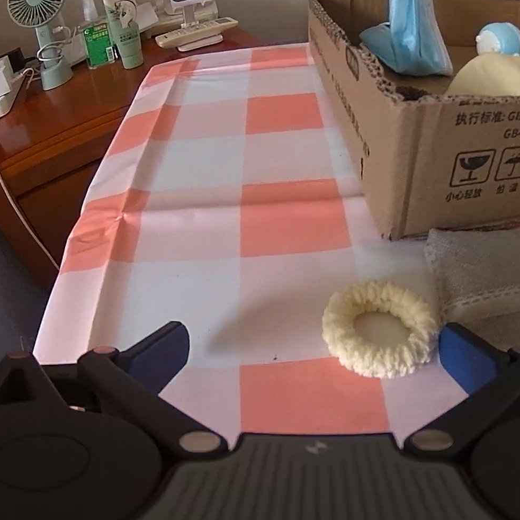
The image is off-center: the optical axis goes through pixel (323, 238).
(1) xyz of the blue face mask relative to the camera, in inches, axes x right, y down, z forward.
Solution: 2.8, -5.6, 10.5
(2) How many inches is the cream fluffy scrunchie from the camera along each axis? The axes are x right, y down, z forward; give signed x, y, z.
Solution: 0.8, 1.9, 5.7
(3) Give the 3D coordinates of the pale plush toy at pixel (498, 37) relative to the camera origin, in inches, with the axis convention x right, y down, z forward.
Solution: 6.3, -6.7, 11.2
